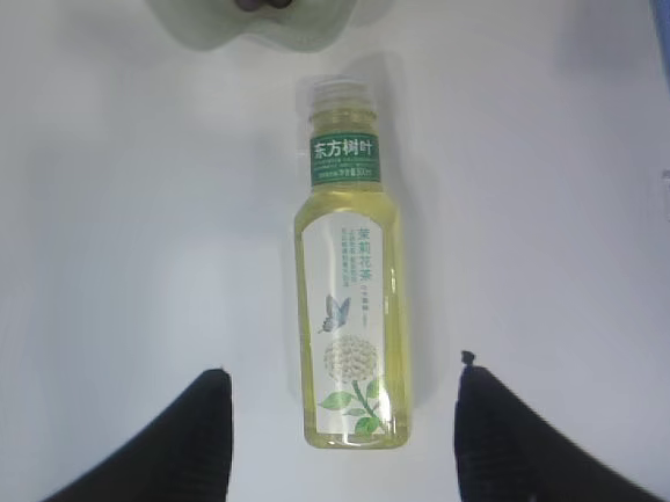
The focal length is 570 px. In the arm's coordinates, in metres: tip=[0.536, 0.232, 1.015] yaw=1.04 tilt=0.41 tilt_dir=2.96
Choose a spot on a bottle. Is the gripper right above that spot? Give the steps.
Bottle: pixel (347, 225)
Going straight down, the gripper lands at: (390, 322)
Offset right in the picture ≈ -0.023 m
Offset up in the picture ≈ 0.053 m
Picture right, in the arm's axes = (cos(yaw), sin(yaw)) = (cos(1.04), sin(1.04)) = (0.506, 0.862)
Picture up, in the arm's axes = (-sin(yaw), cos(yaw)) = (-0.862, 0.506)
Move = offset right · picture right + offset up · picture up = -0.023 · (0.506, 0.862) + 0.053 · (-0.862, 0.506) = (-0.057, 0.007) m
New position = tip + move = (0.536, 0.232) + (-0.057, 0.007) = (0.479, 0.239) m
Distance to move = √((-0.057)² + 0.007²) = 0.057 m
Lined up (within 0.02 m)? 0.057 ≥ 0.02, so no
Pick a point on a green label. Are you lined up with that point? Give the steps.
Green label: pixel (344, 157)
Going straight down, the gripper lands at: (390, 322)
Offset right in the picture ≈ -0.026 m
Offset up in the picture ≈ 0.091 m
Picture right, in the arm's axes = (cos(yaw), sin(yaw)) = (cos(1.04), sin(1.04)) = (0.506, 0.862)
Picture up, in the arm's axes = (-sin(yaw), cos(yaw)) = (-0.862, 0.506)
Move = offset right · picture right + offset up · picture up = -0.026 · (0.506, 0.862) + 0.091 · (-0.862, 0.506) = (-0.092, 0.024) m
New position = tip + move = (0.536, 0.232) + (-0.092, 0.024) = (0.444, 0.256) m
Distance to move = √((-0.092)² + 0.024²) = 0.095 m
Lined up (within 0.02 m)? 0.095 ≥ 0.02, so no
